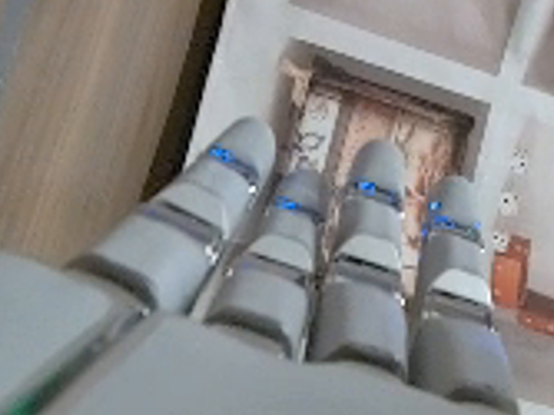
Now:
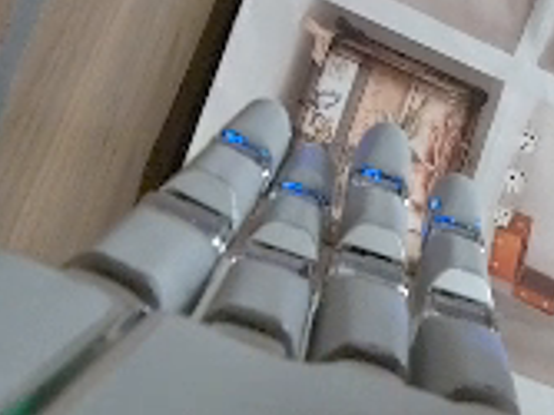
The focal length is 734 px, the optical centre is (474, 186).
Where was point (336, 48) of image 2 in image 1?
[316, 88]
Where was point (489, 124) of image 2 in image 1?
[478, 149]
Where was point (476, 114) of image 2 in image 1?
[464, 140]
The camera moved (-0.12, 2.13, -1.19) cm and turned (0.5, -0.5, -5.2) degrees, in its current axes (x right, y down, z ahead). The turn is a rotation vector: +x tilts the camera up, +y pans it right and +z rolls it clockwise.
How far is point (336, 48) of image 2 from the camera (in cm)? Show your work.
In image 1: (316, 88)
Lens distortion: small, but non-square pixels can throw off triangulation
Depth by eye ≈ 48.5 cm
